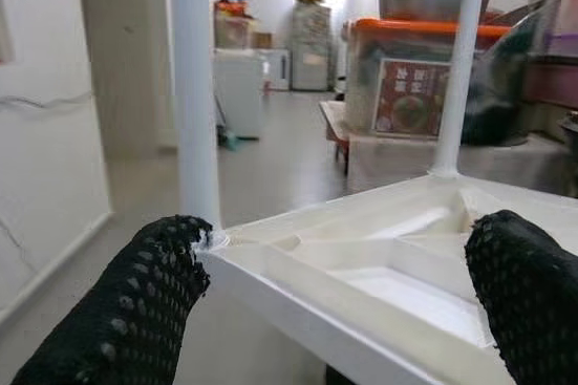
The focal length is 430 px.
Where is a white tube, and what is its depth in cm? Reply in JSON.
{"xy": [198, 180], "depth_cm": 37.3}
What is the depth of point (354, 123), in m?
1.140
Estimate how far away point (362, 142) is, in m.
1.054
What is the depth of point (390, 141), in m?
1.062
